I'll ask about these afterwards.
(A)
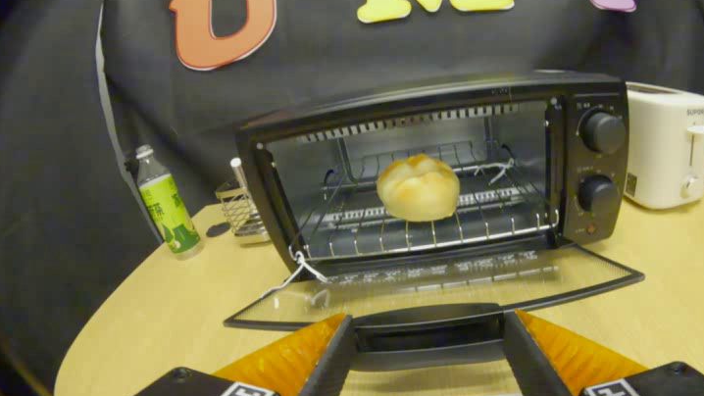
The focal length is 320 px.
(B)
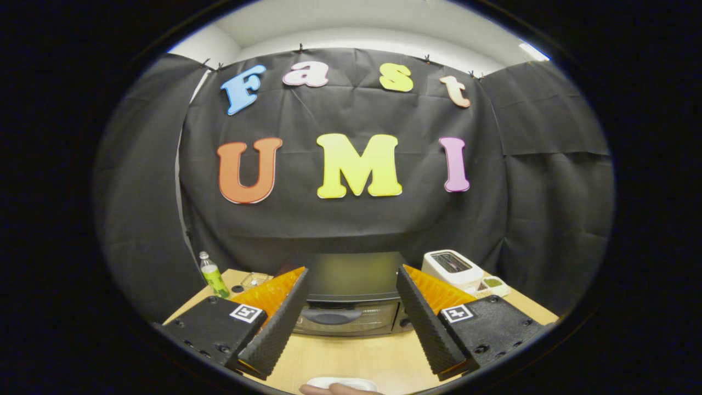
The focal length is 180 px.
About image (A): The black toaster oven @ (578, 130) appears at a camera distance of 19.9 centimetres.
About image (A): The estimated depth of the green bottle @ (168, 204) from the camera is 45.2 centimetres.
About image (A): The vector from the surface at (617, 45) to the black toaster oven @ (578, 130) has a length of 62.4 centimetres.
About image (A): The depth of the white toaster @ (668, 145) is 21.9 centimetres.
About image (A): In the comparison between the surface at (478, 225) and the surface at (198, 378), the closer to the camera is the surface at (198, 378).
